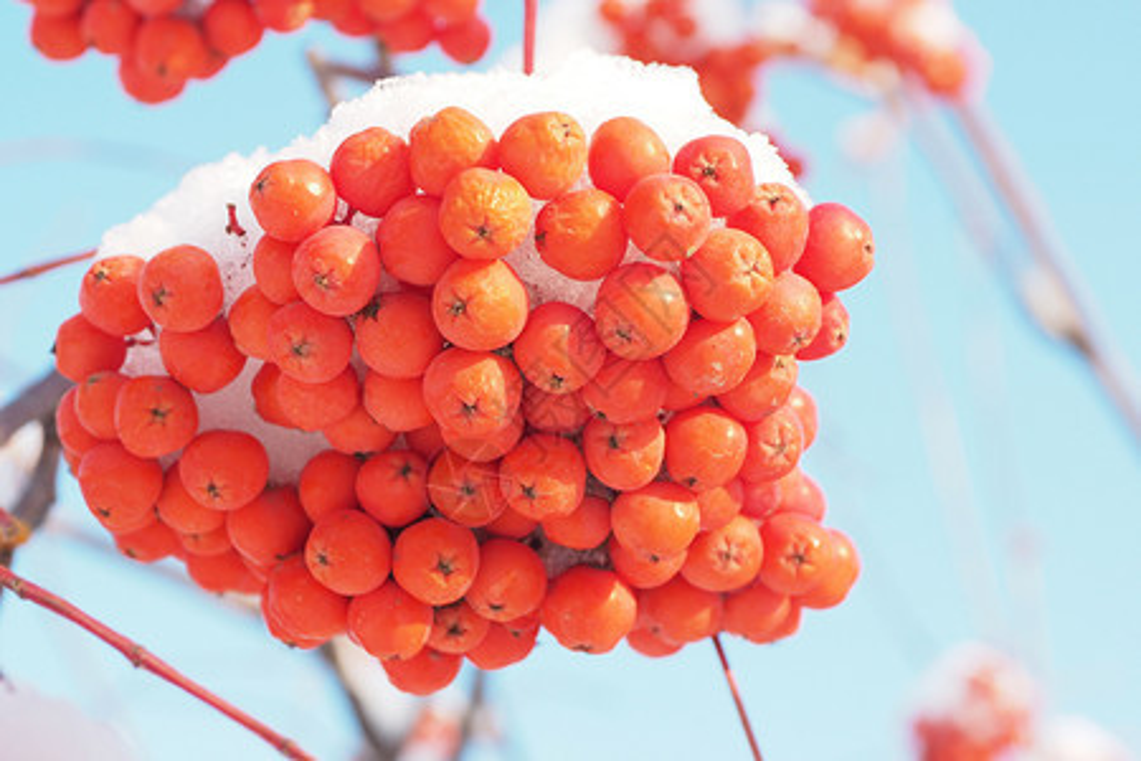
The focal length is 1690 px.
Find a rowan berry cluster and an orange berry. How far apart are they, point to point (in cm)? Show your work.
Rowan berry cluster: at (483, 396), depth ≈ 16.4 cm
Orange berry: at (472, 391), depth ≈ 16.4 cm
Offset across the image ≈ 0.1 cm
Depth offset = 16.4 − 16.4 = 0.0 cm
Total distance = √(offset across the image² + depth offset²) = √(0.1² + 0.0²) = 0.1 cm
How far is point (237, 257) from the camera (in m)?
0.183
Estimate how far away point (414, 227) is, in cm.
16.6
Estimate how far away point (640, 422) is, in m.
0.172
